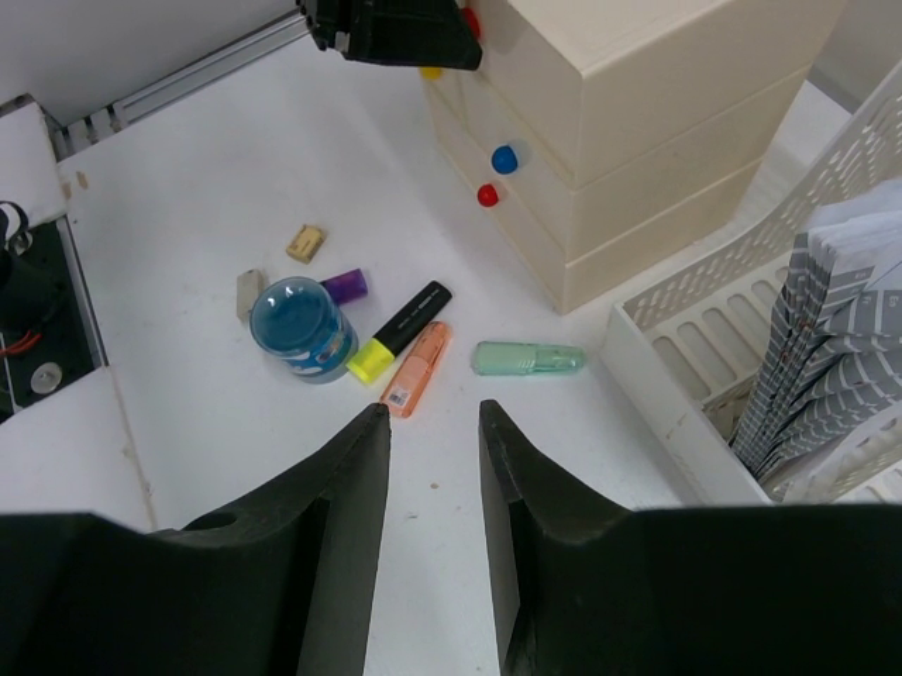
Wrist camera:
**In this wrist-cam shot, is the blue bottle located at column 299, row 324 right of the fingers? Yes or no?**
no

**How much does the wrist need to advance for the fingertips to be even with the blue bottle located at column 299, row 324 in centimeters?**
around 19.0 centimetres

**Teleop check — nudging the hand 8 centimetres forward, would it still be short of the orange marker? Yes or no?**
yes

